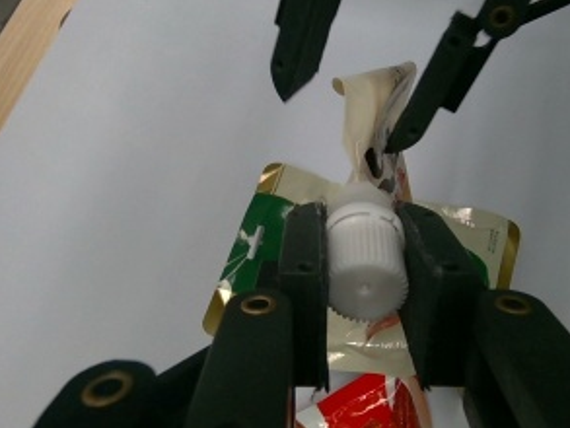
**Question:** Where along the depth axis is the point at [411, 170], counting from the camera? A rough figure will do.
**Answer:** It's 30 cm away.

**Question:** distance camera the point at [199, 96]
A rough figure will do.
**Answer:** Estimated at 35 cm.

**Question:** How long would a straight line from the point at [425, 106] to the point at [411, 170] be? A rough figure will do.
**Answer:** Estimated: 18 cm.

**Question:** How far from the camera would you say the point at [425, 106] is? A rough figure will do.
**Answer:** 12 cm or so.

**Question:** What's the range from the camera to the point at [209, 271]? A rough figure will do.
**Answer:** It's about 30 cm away.

